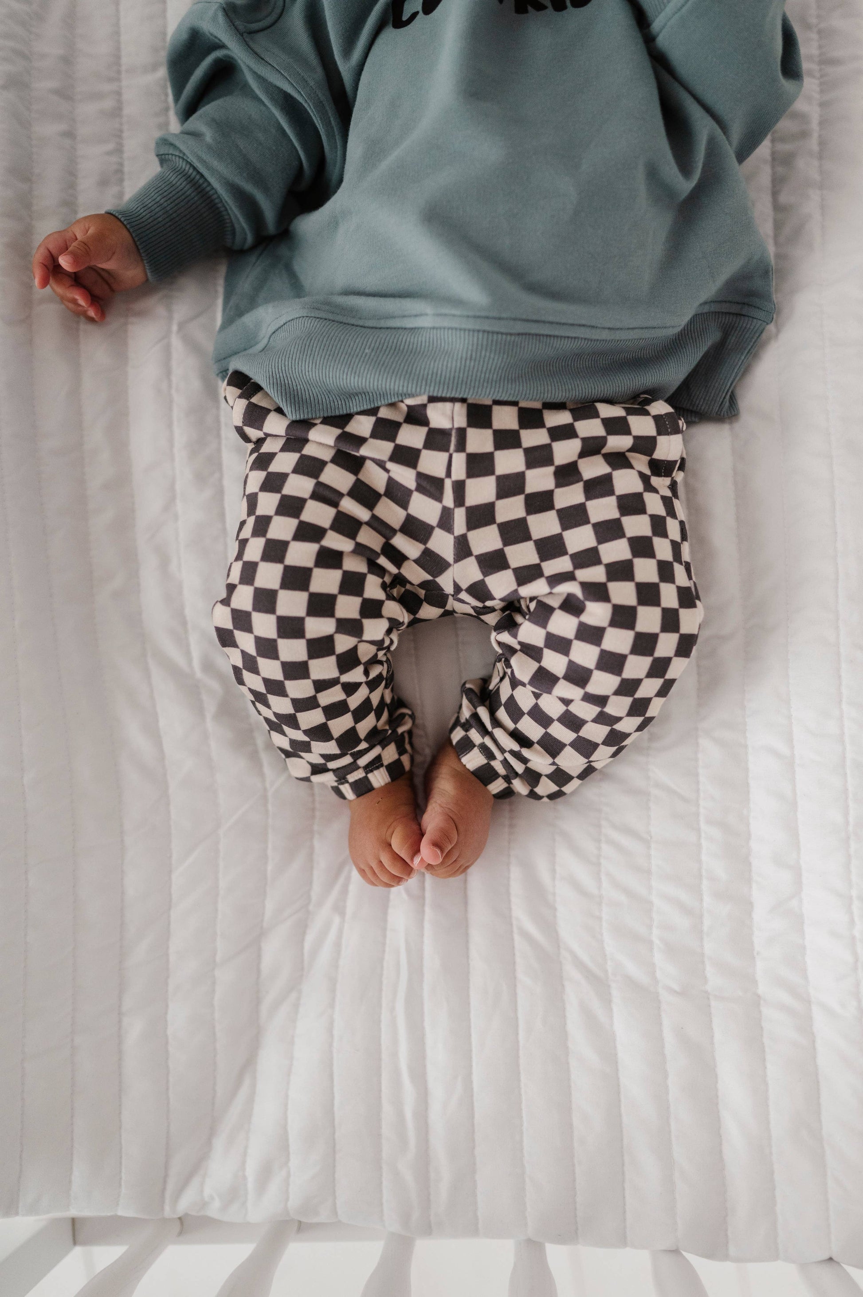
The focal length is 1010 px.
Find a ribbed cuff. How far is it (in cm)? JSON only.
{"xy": [174, 218], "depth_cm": 57.5}
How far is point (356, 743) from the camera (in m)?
0.55
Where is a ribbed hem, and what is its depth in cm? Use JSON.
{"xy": [498, 365], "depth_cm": 52.0}
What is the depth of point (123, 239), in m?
0.57
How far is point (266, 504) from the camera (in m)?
0.54
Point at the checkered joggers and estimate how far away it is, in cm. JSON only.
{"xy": [461, 550], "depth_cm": 53.9}
